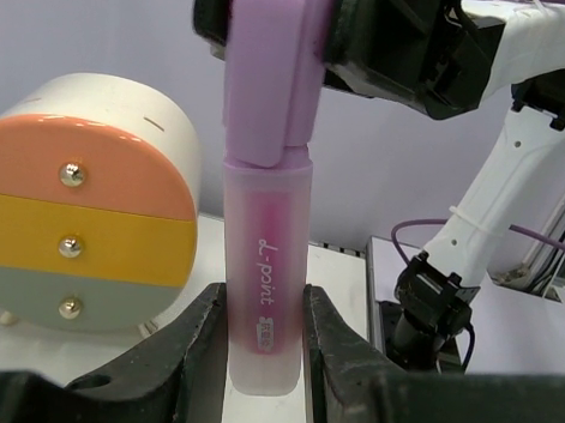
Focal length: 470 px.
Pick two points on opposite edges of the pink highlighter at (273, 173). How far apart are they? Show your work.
True span: about 2.2 cm
Endpoints: (224, 169), (310, 176)
Span in pixels = sqrt((310 - 224)^2 + (176 - 169)^2) = 86 px
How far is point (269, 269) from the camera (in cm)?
13.1
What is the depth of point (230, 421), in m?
0.479
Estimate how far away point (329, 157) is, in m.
0.803
